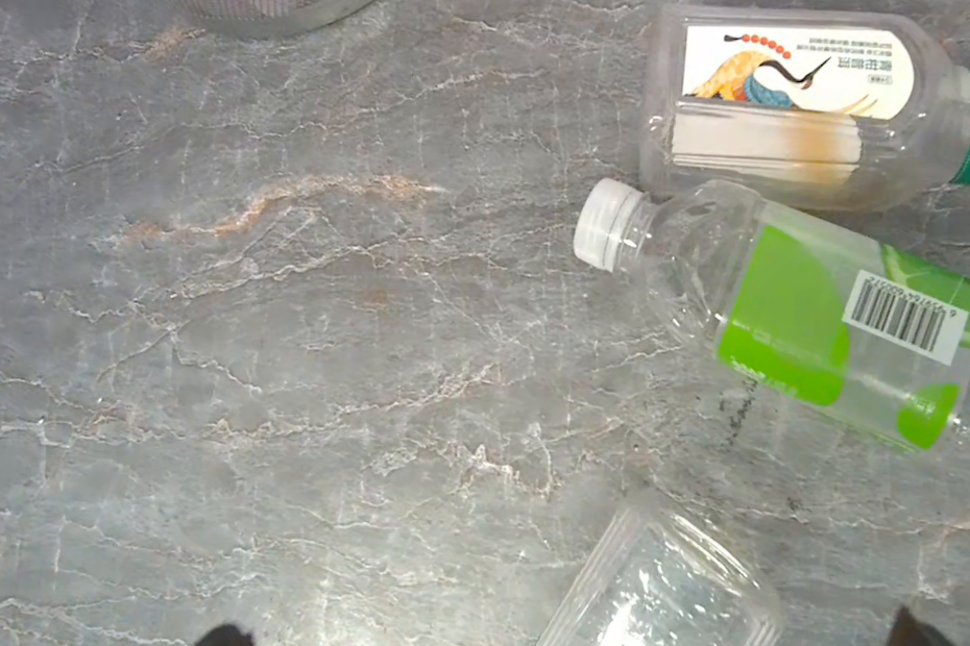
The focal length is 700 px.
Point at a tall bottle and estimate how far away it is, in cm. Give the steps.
Position in the image: (902, 346)
Edge pixels: (780, 387), (843, 228)
Size in the image = √((843 − 780)² + (387 − 228)²) = 171 px
True size ≈ 5.4 cm
Depth = focal length × true size ÷ size in the image = 700 × 5.4 ÷ 171 = 22.1 cm
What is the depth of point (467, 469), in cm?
29.7
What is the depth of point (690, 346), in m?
0.29
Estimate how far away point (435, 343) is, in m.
0.31
